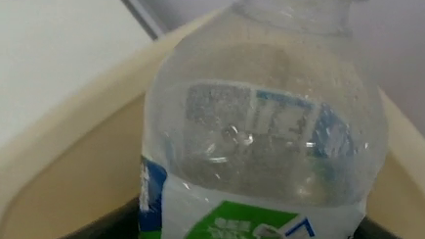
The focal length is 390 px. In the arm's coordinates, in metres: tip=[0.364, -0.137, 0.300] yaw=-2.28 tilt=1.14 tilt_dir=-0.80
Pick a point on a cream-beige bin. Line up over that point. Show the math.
Cream-beige bin: at (49, 127)
Spot straight below the gripper: (238, 212)
Gap right in the picture: about -0.077 m
Gap up in the picture: about 0.035 m
Picture right, in the arm's axes = (cos(yaw), sin(yaw)) = (cos(-2.28), sin(-2.28)) = (-0.651, -0.759)
Picture up, in the arm's axes = (-sin(yaw), cos(yaw)) = (0.759, -0.651)
Move = gap right * picture right + gap up * picture up = -0.077 * (-0.651, -0.759) + 0.035 * (0.759, -0.651) = (0.077, 0.036) m
New position = tip + move = (0.364, -0.137) + (0.077, 0.036) = (0.441, -0.101) m
Distance to move = sqrt(0.077^2 + 0.036^2) = 0.085 m
Lined up before moving (within 0.02 m)? 0.085 >= 0.02, so no
